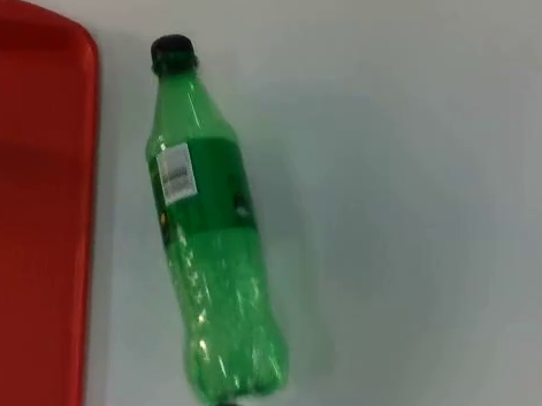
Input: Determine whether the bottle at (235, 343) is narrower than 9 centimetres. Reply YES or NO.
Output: YES
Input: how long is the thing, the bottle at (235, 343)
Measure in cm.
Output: about 24 centimetres
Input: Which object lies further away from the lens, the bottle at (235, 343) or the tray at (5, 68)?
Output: the tray
